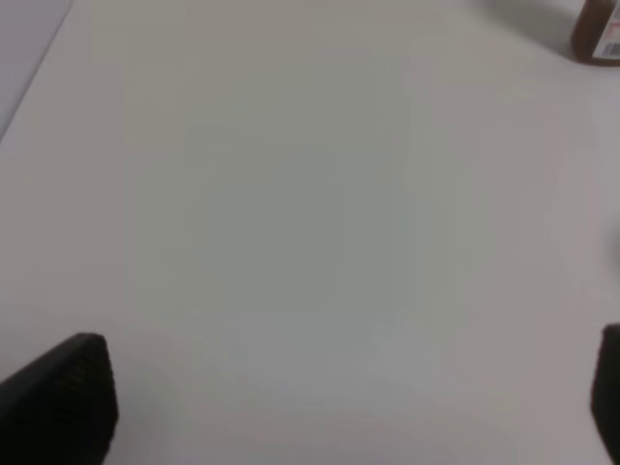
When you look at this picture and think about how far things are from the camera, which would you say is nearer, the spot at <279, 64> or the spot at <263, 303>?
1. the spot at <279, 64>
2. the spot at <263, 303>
2.
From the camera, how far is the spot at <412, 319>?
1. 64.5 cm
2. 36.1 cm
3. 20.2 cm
2.
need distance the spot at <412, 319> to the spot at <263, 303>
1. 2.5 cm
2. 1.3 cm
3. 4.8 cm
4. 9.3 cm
4.
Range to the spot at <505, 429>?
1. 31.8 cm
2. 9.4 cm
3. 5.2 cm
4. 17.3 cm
1.
